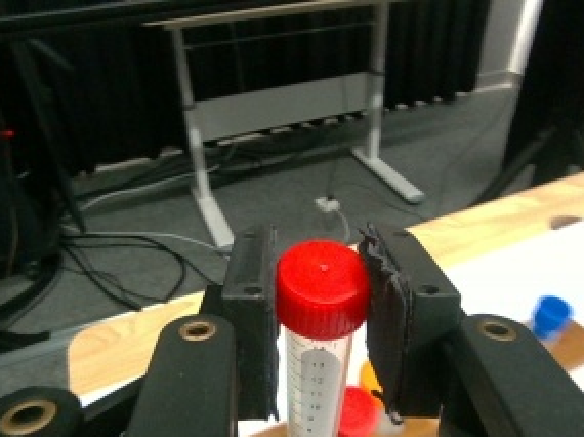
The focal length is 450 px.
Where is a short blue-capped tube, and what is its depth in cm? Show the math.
Location: (552, 316)
Opposite edges: (536, 312), (567, 327)
Span in the image = √((567 - 536)² + (327 - 312)²) = 34 px
Real span ≈ 1.7 cm
Distance = focal length × real span / span in the image = 450 × 1.7 / 34 = 22.5 cm
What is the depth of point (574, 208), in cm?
54.2
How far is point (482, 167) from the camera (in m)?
1.909
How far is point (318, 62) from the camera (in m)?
2.011
